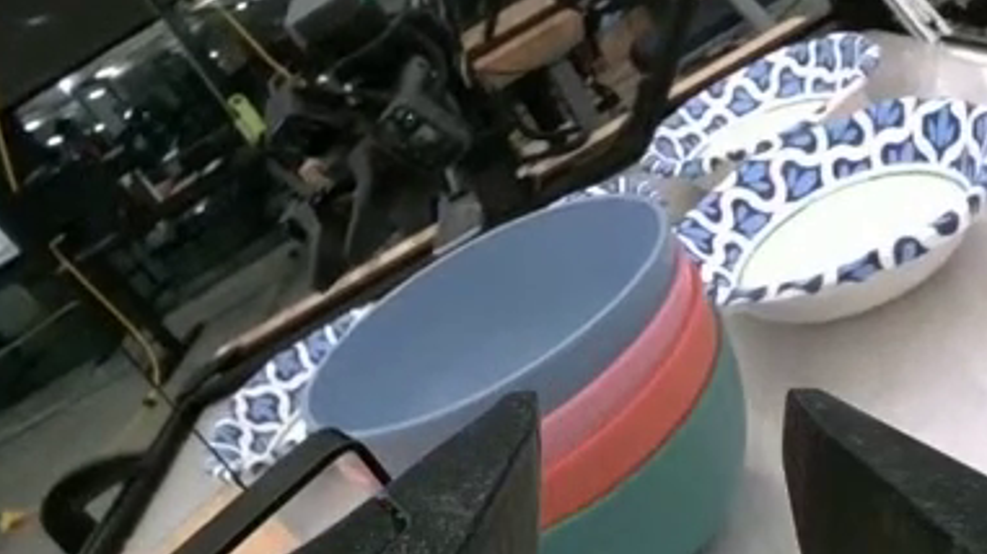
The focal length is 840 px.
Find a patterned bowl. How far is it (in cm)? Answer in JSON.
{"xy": [775, 94], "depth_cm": 57.6}
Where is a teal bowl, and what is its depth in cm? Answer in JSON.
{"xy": [638, 534], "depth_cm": 27.9}
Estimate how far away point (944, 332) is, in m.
0.351
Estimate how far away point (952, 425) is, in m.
0.305
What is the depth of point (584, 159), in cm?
66.8
